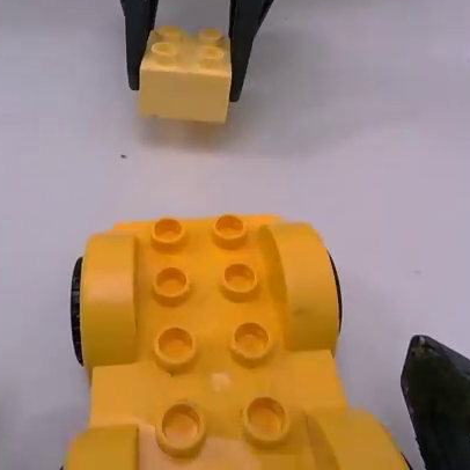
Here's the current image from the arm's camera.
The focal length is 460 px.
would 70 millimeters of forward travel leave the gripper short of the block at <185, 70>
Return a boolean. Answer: True
